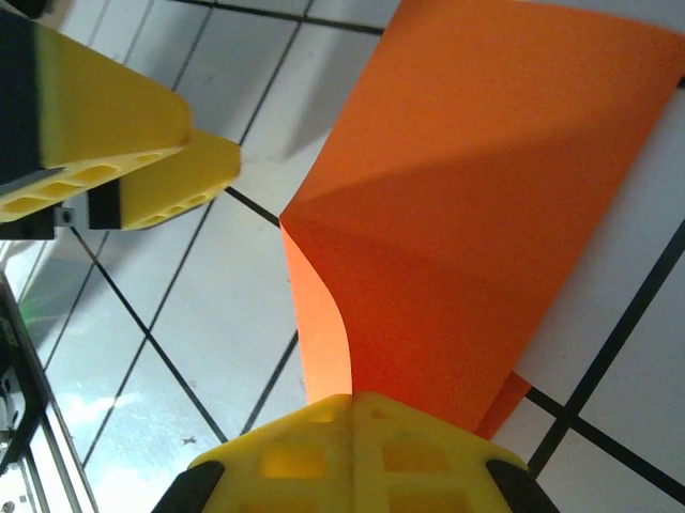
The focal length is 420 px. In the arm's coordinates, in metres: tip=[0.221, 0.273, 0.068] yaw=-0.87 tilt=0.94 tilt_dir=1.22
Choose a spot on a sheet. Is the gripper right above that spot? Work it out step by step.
Sheet: pixel (482, 214)
Going straight down, the gripper lands at: (438, 409)
Error right in the picture ≈ 0.020 m
Error up in the picture ≈ 0.061 m
Picture right, in the arm's axes = (cos(yaw), sin(yaw)) = (cos(-0.87), sin(-0.87)) = (0.645, -0.764)
Picture up, in the arm's axes = (-sin(yaw), cos(yaw)) = (0.764, 0.645)
Move = error right × picture right + error up × picture up = 0.020 × (0.645, -0.764) + 0.061 × (0.764, 0.645) = (0.060, 0.024) m
New position = tip + move = (0.221, 0.273) + (0.060, 0.024) = (0.281, 0.297) m
Length of the move = √(0.060² + 0.024²) = 0.065 m
Lined up (within 0.02 m)? 0.065 ≥ 0.02, so no
